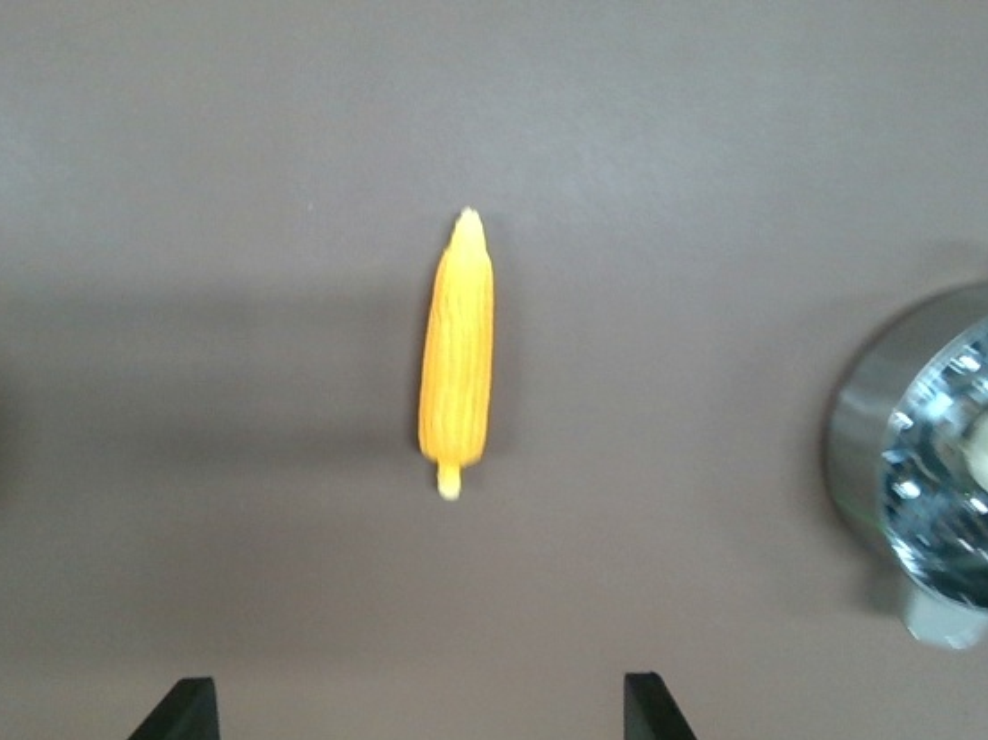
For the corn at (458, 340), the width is 5cm.
